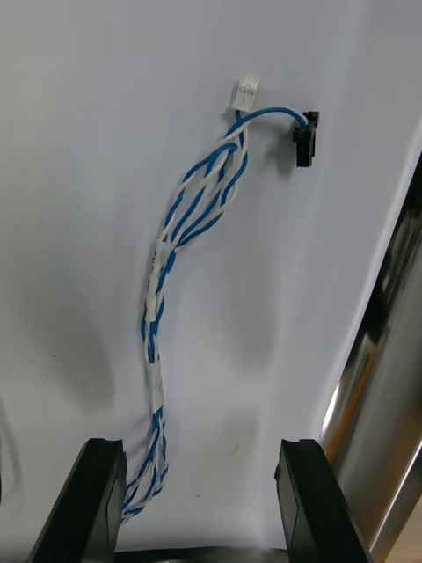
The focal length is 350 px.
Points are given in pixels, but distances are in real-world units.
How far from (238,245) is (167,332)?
0.034 metres

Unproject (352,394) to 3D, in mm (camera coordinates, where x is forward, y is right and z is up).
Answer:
(129, 56, -42)

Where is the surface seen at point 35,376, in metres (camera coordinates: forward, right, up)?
(0.106, -0.052, -0.029)

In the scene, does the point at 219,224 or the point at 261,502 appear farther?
the point at 261,502

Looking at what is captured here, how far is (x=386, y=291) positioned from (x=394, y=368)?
2.9 centimetres

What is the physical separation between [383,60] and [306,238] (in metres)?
0.049

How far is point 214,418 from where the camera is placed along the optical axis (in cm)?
12.7

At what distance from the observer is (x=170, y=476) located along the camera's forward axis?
136 millimetres

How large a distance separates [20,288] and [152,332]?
0.127 ft

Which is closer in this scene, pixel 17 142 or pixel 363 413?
pixel 17 142

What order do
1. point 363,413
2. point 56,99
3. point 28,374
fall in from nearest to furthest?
point 56,99, point 28,374, point 363,413

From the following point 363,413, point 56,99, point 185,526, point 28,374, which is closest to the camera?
point 56,99

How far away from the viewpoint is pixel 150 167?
0.088 metres

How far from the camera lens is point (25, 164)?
82 millimetres

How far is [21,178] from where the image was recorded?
0.083 metres

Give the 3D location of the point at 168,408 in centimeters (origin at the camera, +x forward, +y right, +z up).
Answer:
(12.1, -1.2, -4.4)

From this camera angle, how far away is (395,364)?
0.120 metres

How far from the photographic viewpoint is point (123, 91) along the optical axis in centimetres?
8.0

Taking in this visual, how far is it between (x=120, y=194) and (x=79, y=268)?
0.023m

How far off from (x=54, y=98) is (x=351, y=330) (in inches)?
4.40

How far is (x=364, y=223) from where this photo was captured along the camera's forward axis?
0.105 m

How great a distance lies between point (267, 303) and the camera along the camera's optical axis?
0.110m

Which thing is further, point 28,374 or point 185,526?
point 185,526
